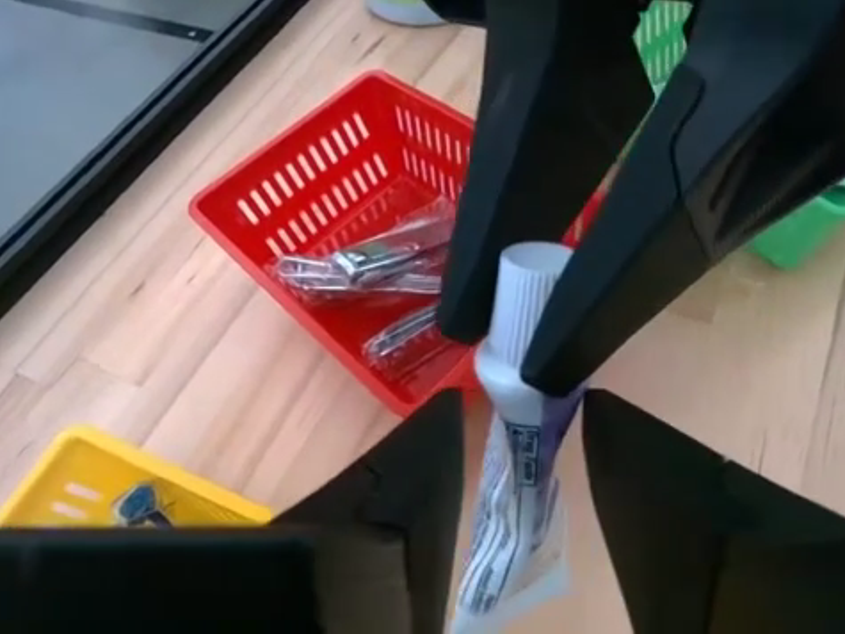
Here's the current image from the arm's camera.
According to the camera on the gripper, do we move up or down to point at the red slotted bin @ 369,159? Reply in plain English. I'd say up.
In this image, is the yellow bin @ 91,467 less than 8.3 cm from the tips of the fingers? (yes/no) no
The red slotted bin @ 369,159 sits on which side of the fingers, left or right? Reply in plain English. That's left.
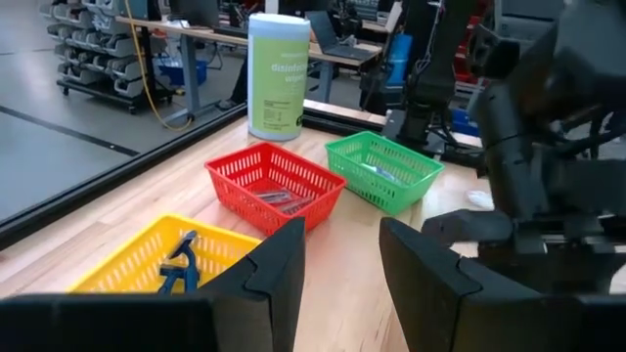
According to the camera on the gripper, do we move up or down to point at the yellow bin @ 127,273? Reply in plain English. I'd say down.
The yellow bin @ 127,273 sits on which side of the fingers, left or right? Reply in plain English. That's left.
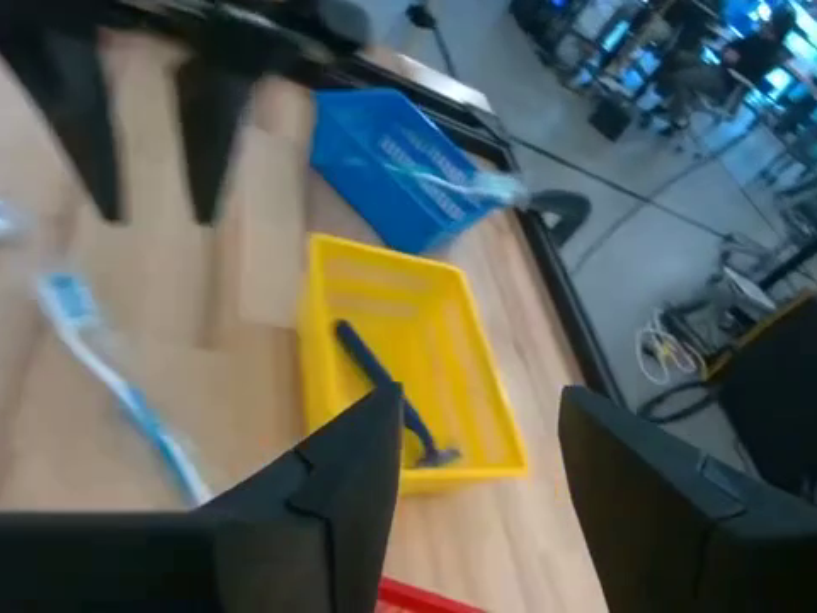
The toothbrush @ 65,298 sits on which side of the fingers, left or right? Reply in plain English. That's left.
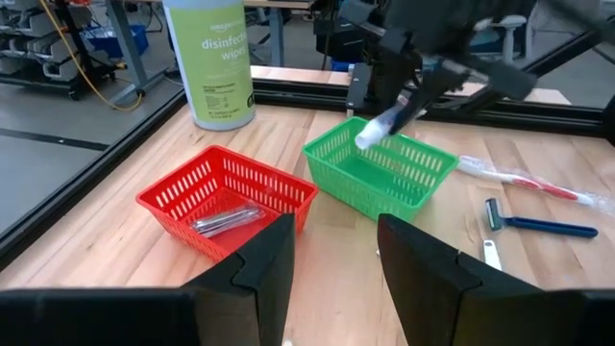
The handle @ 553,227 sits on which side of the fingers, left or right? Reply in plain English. That's right.
